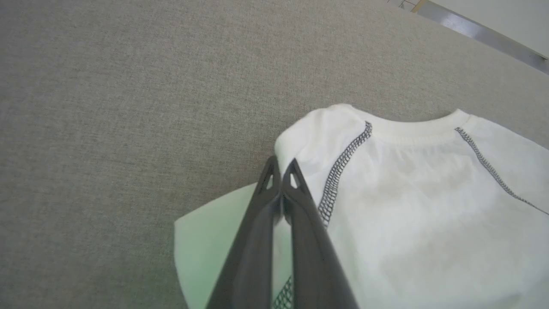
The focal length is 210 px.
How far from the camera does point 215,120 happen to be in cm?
15.6

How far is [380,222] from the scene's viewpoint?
0.151 m

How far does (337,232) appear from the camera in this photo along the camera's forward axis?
0.466 feet

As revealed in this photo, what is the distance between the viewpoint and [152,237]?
0.126 metres

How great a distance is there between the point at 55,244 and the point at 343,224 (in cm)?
17.8

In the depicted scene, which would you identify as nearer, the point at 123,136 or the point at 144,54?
the point at 123,136

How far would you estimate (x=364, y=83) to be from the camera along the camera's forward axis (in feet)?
0.643

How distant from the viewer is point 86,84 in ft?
0.488

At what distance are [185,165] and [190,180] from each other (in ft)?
0.036

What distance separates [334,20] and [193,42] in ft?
0.480

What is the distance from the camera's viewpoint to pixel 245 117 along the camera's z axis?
160mm

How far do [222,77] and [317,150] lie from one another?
95 millimetres

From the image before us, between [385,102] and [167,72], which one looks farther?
[385,102]

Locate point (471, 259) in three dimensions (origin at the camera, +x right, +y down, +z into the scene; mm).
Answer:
(159, 91, 159)

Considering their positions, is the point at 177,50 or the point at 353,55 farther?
the point at 353,55

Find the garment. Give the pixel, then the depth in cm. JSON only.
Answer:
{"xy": [429, 206], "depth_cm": 16.7}

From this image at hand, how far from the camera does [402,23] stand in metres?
0.251

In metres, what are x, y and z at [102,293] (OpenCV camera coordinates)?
(-0.096, 0.083, 0.113)
